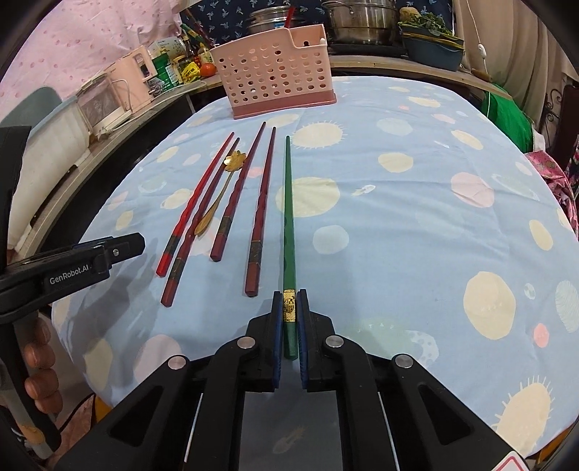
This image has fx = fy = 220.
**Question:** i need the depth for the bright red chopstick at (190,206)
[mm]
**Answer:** 205 mm

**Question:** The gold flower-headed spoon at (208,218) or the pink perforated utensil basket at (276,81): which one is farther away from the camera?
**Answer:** the pink perforated utensil basket

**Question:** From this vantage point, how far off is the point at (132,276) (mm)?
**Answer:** 168 mm

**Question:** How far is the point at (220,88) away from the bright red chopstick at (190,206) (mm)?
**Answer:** 677 mm

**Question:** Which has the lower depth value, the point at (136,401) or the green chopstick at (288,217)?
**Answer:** the point at (136,401)

